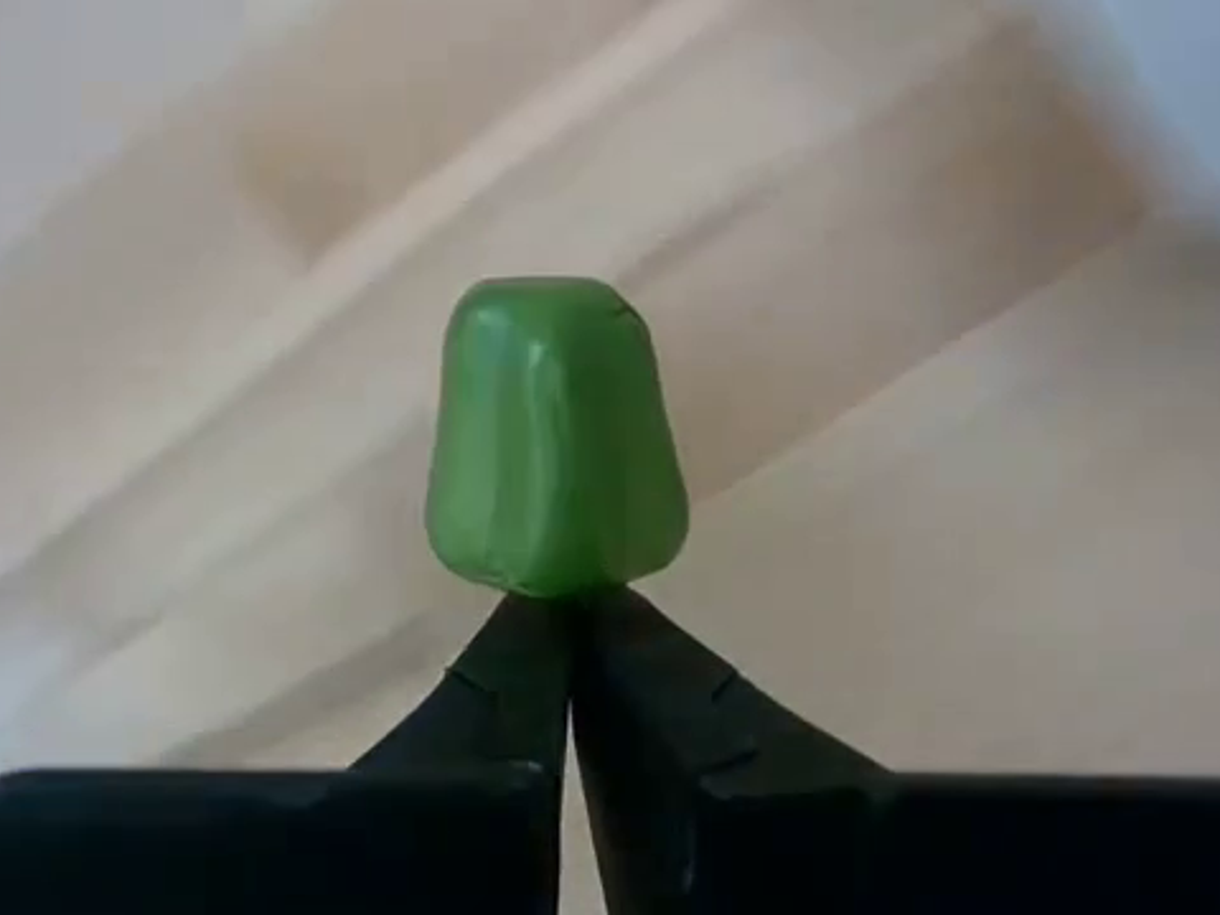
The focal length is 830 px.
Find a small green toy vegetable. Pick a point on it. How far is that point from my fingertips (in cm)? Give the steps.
Where the fingertips would meet: pixel (572, 609), depth ~ 11.0 cm
Small green toy vegetable: pixel (557, 509), depth ~ 8.7 cm
Forward = object depth - fingertip depth = 8.7 - 11.0 = -2.3 cm
Right of the fingertips ~ -0.4 cm
Down from the fingertips ~ -1.4 cm
Straight-line distance = sqrt(forward**2 + right**2 + down**2) = sqrt((-2.3)**2 + (-0.4)**2 + (-1.4)**2) = 2.7 cm
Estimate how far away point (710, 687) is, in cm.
7.3
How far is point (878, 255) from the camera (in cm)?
16.9
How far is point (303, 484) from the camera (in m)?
0.20
